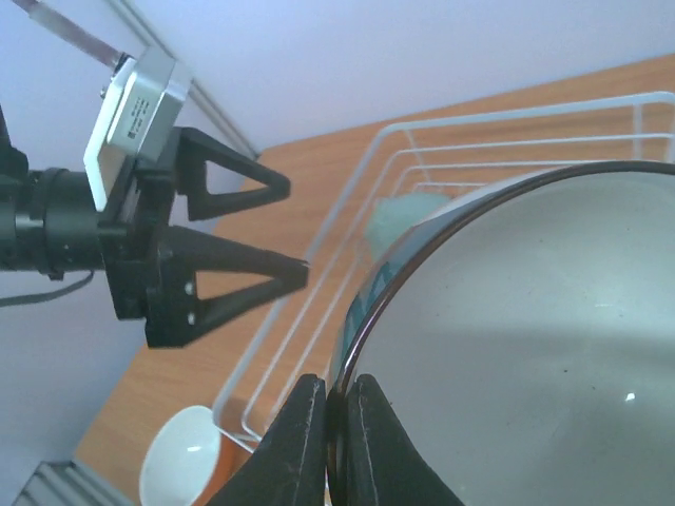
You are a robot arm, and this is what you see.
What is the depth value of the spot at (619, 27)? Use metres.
0.509 m
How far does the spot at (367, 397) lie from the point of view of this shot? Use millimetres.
76 mm
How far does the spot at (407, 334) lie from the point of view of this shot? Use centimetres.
11.8 cm
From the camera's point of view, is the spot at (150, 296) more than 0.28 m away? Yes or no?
No
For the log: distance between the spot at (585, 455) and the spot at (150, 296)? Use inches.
7.0 in
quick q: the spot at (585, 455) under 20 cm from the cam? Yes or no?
Yes
